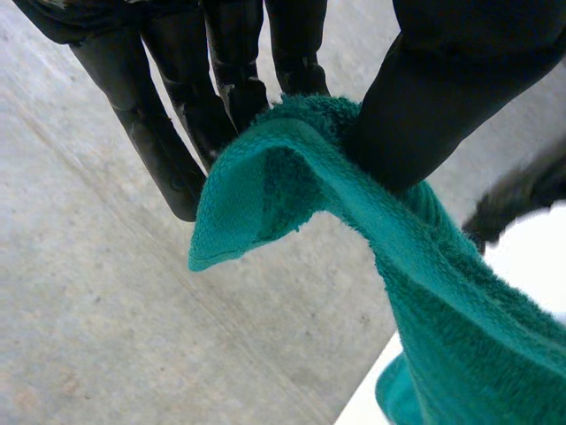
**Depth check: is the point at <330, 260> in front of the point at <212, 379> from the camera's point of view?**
nope

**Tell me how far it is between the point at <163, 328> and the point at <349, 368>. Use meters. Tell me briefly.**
Estimated: 0.386 metres.

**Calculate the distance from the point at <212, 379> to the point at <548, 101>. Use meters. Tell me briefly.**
Roughly 1.421 metres.

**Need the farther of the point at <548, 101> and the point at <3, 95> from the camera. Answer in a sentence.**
The point at <548, 101> is the farther one.

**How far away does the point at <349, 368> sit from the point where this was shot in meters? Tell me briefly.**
Estimated at 0.722 metres.

